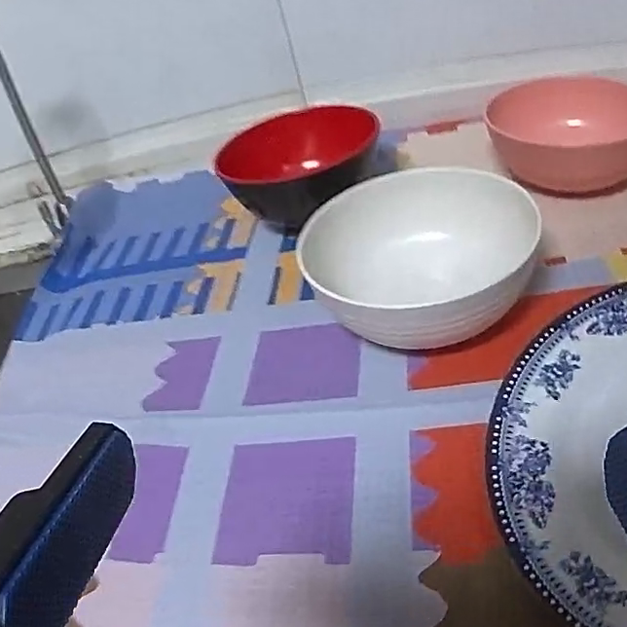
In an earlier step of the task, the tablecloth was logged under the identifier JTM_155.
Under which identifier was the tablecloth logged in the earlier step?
The tablecloth was logged under the identifier JTM_155.
What is the depth value of the white bowl seen at <420, 267>?
34.1 centimetres.
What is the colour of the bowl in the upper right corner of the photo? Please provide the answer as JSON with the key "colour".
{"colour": "pink"}
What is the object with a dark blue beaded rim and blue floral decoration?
A plate
Would the white bowl seen at <420, 267> go between two walls 30 centimetres apart?
Yes.
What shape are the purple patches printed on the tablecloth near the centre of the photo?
Roughly rectangular
